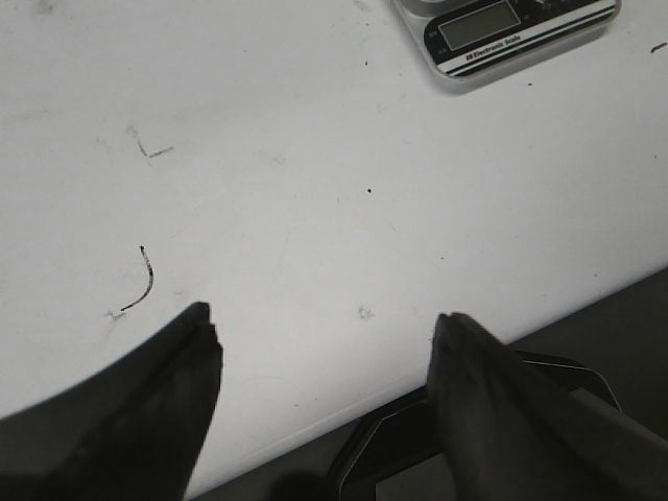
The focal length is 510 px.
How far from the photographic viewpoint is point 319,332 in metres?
0.32

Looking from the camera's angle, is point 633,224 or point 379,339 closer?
point 379,339

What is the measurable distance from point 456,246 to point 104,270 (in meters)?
0.22

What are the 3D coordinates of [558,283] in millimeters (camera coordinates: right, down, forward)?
(141, 35, 325)

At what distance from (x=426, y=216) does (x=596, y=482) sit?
0.28 meters

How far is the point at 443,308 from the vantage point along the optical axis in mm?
320

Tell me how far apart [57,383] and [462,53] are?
33.0cm

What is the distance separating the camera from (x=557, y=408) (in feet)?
0.26

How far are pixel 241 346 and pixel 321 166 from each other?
128 mm

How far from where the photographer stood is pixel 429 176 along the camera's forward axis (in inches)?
13.57

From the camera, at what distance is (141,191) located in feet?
1.11

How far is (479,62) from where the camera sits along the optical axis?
0.35m

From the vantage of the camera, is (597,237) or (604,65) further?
(604,65)

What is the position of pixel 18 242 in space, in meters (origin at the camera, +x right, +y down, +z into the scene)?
(-0.202, 0.010, 0.329)

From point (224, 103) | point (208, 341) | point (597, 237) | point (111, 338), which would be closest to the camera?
point (208, 341)

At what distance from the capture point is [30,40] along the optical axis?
1.209ft

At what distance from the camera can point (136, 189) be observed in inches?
13.38

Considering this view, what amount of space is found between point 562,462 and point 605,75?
1.200 feet

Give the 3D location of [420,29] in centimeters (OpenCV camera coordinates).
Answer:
(5.8, -13.5, 35.2)

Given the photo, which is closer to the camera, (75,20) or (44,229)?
(44,229)

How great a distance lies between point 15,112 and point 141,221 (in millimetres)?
122

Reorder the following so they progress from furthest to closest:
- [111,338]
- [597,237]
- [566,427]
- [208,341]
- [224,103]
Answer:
[224,103], [597,237], [111,338], [208,341], [566,427]

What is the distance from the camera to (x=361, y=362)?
311 millimetres
